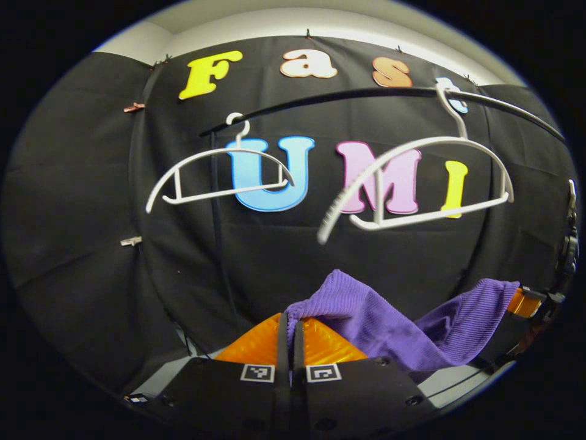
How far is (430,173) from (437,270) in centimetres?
44.9

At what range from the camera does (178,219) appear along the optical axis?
741 mm

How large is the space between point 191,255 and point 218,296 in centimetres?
28.0

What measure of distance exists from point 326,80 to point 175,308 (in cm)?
149.1

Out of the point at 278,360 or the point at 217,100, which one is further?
the point at 217,100

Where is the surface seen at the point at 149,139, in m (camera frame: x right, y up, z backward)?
(-0.658, 0.427, -0.648)

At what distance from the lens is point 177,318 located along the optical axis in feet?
2.81

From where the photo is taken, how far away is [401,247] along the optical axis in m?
0.61

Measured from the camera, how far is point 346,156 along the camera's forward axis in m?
0.63

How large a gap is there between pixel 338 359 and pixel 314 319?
0.182 ft

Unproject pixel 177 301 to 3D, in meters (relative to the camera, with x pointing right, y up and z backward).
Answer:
(-0.644, -0.517, -0.866)

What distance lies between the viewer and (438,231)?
1.891 ft

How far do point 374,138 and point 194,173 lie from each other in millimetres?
699

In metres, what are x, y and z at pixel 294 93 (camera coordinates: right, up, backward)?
(0.009, 0.565, -0.616)

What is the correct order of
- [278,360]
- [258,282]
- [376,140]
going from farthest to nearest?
[258,282] > [376,140] > [278,360]

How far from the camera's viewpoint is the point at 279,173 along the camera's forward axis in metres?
0.66

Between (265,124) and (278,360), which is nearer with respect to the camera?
(278,360)

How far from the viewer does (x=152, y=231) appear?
754 mm

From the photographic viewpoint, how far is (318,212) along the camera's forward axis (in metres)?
0.70

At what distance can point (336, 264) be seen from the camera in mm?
692

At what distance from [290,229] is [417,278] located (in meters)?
0.56

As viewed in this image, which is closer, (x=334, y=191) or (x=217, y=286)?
(x=334, y=191)

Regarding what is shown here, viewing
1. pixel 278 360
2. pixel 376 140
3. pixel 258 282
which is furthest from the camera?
pixel 258 282
